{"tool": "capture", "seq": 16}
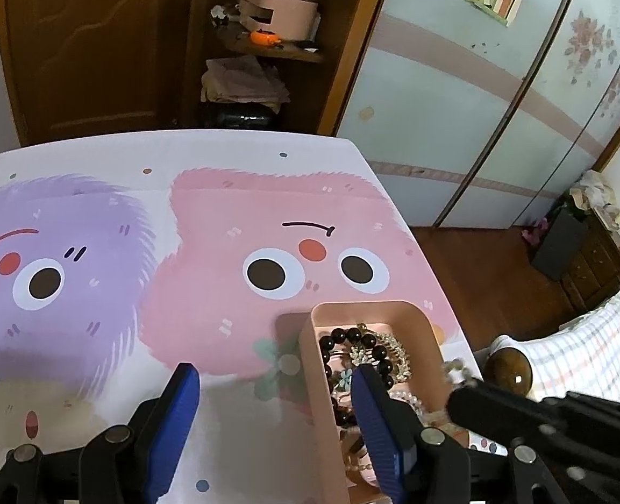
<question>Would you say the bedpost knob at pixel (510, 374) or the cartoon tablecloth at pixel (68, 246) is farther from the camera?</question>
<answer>The bedpost knob.</answer>
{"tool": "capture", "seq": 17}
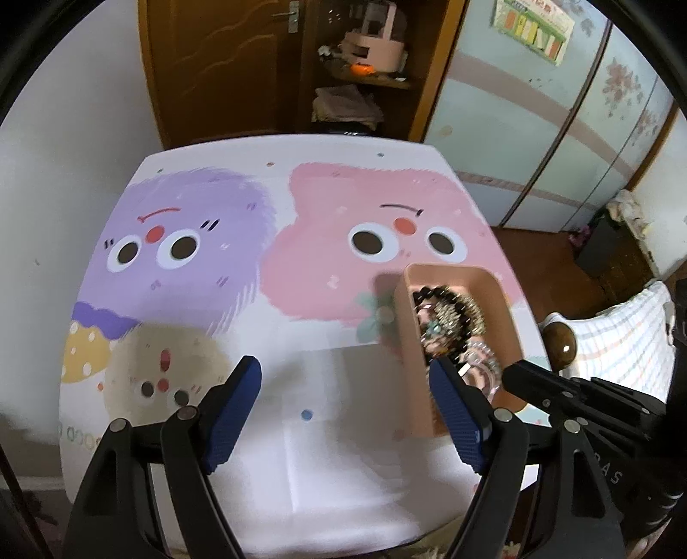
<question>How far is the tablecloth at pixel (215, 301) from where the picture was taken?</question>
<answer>275 millimetres from the camera.</answer>
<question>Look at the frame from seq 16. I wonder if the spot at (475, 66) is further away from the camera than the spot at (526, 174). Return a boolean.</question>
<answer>false</answer>
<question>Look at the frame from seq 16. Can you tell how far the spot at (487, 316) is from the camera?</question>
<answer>1406 millimetres from the camera.</answer>
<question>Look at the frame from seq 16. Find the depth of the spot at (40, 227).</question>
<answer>About 307 millimetres from the camera.</answer>
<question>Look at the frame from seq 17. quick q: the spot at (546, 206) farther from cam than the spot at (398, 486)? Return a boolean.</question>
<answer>true</answer>
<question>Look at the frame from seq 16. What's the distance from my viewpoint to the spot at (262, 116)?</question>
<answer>1148 millimetres, roughly.</answer>
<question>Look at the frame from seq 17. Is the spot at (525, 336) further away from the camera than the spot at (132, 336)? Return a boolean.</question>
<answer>true</answer>
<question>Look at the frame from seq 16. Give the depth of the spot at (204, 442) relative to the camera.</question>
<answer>The depth is 227 millimetres.</answer>
